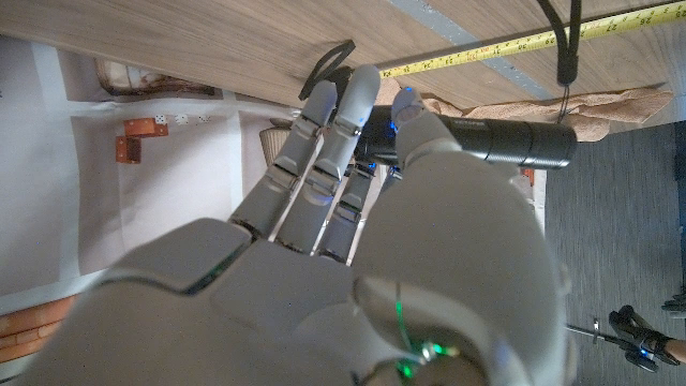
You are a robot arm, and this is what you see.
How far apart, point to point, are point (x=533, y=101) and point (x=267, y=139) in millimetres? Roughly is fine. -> Just about 472 mm.
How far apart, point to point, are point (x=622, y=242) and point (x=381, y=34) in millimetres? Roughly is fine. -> Just about 1979 mm.
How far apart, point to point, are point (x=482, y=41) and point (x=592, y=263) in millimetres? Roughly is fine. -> Just about 1913 mm.
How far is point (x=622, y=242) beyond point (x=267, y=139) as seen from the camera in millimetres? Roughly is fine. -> Around 995 mm, I think.
